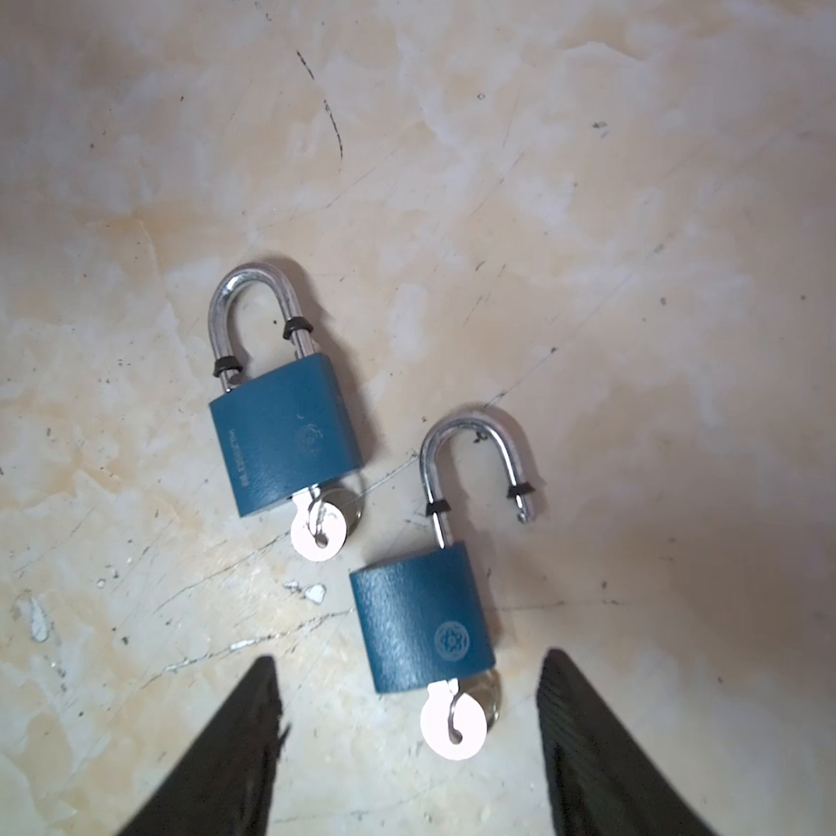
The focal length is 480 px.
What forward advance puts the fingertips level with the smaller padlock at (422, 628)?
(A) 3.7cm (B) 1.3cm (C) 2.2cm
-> (A)
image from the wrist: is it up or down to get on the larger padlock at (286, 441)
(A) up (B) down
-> (A)
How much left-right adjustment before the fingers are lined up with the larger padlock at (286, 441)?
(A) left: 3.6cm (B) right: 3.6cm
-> (A)
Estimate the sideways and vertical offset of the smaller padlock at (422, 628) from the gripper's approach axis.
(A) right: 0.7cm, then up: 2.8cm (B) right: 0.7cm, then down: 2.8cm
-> (B)
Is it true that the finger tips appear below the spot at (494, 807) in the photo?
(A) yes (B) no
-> (B)
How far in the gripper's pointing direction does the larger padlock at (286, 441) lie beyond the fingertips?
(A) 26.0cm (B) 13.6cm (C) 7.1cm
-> (C)
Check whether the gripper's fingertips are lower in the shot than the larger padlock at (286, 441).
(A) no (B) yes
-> (B)
